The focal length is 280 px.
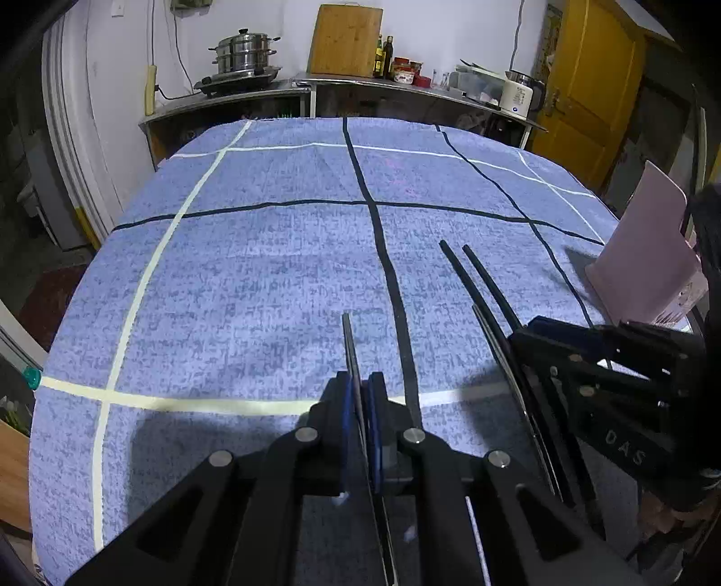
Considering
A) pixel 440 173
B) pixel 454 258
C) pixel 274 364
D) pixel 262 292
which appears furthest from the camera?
pixel 440 173

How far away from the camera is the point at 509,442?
11.1 cm

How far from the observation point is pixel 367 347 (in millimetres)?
138

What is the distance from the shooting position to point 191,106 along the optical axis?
71.8cm

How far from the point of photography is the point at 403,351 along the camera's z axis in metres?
0.139

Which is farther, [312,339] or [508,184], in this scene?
[508,184]

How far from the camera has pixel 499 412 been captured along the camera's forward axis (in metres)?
0.121

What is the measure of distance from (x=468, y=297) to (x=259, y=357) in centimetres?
12.8

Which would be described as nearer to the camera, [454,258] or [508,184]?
[454,258]

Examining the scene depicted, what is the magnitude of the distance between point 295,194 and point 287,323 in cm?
12.9

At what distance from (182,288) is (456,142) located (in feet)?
1.421

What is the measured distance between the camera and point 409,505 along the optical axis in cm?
9.3

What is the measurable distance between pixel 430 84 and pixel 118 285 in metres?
1.572

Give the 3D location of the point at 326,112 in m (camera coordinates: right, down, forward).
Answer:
(-0.146, -0.968, 1.104)

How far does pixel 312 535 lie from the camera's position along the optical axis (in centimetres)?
8.2

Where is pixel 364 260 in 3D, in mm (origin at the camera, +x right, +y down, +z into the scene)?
(5, -31, 175)

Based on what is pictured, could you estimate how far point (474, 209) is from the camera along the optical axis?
23.3 centimetres
